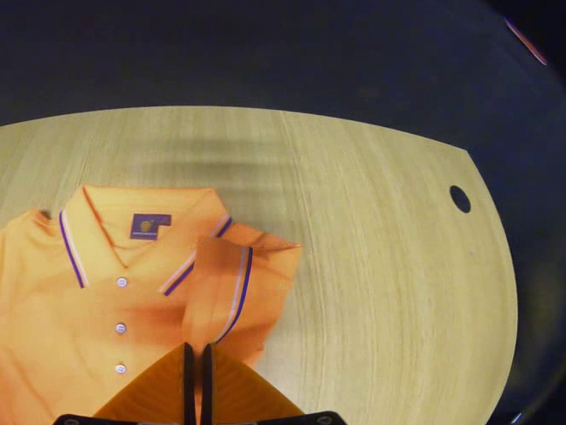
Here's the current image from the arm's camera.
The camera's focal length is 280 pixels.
If I'm looking through this camera, how far away is the surface at (237, 236)?
(1) 8 cm
(2) 5 cm
(3) 27 cm
(4) 15 cm
(3)
Checking: how far is the surface at (34, 356) from the surface at (237, 236)?
(1) 46 cm
(2) 25 cm
(2)
Estimate the true distance between the surface at (383, 162) and the surface at (77, 173).
(1) 6 cm
(2) 43 cm
(3) 22 cm
(4) 11 cm
(2)
